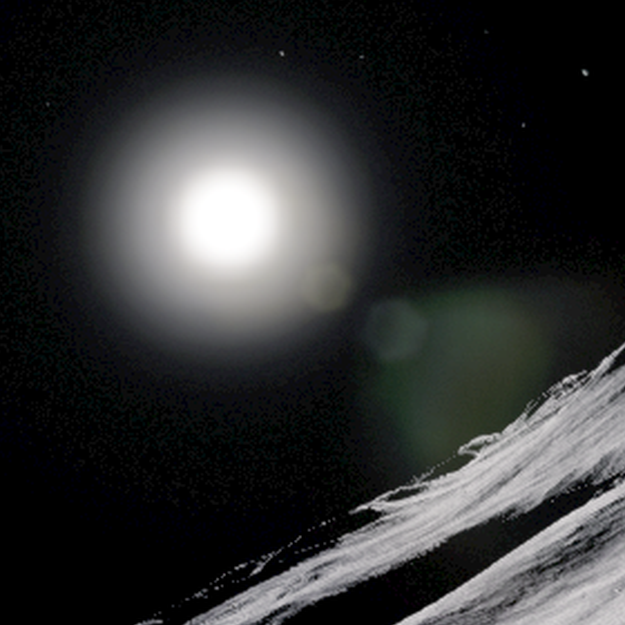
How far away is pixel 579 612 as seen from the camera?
44594mm

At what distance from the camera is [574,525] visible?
7166 cm

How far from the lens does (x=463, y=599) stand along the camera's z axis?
6793 cm

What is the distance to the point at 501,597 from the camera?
203 feet

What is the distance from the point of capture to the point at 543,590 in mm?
57155

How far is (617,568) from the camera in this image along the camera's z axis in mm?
51656

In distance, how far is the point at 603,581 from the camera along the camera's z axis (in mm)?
50137

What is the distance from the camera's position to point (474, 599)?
215 feet
